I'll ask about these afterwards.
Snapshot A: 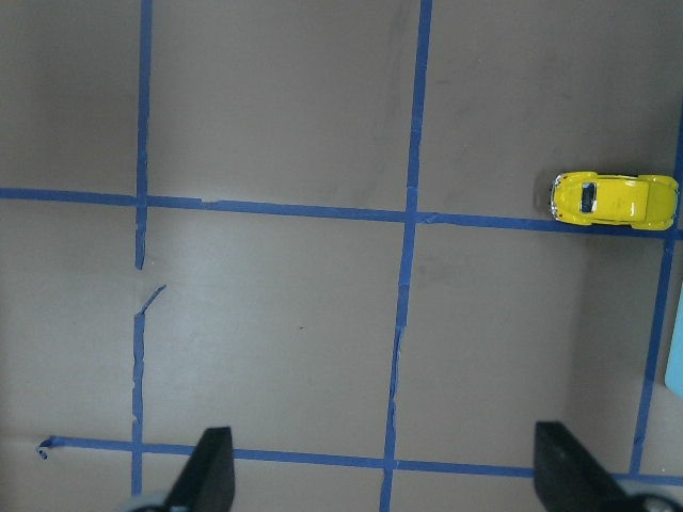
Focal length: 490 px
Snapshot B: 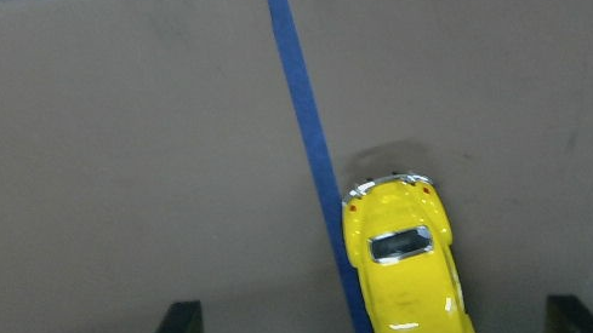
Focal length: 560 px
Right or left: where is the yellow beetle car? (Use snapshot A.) Right.
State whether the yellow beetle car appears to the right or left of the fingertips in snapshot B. Right.
